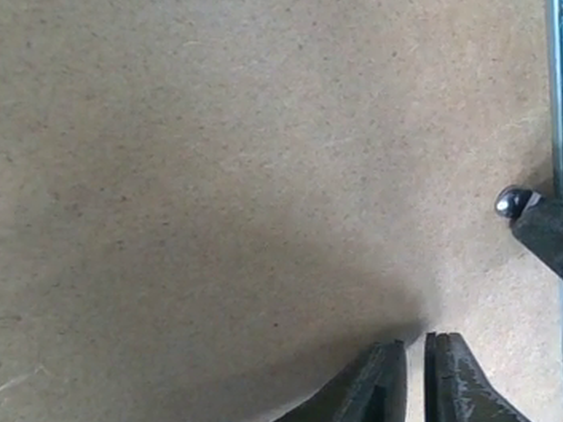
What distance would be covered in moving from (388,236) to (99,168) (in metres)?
0.054

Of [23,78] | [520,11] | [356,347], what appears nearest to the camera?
[23,78]

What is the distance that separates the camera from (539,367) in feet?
0.598

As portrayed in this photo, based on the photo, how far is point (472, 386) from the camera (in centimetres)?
10.4

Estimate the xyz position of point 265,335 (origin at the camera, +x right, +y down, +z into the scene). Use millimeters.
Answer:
(-2, 23, 127)

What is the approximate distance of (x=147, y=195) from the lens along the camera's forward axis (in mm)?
104

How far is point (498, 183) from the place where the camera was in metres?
0.136

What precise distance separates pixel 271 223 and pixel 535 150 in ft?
0.193

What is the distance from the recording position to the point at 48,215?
100 millimetres

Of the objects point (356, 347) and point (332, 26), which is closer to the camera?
point (332, 26)

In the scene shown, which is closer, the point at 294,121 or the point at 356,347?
the point at 294,121

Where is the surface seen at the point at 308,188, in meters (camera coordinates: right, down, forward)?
(0.005, -0.004, 0.115)

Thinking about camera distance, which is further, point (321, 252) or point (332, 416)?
point (321, 252)

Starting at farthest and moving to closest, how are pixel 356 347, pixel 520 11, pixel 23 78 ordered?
1. pixel 356 347
2. pixel 520 11
3. pixel 23 78

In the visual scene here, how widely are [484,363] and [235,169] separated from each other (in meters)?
0.094

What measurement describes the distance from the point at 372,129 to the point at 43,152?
0.160 feet

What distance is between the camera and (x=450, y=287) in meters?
0.146

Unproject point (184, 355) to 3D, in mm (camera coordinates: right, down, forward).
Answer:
(-15, 24, 121)

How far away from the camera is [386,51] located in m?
0.109

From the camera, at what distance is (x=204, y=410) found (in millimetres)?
129

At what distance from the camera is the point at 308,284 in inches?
4.95

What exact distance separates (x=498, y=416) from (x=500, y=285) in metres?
0.068

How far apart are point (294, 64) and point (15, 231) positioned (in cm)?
4.3
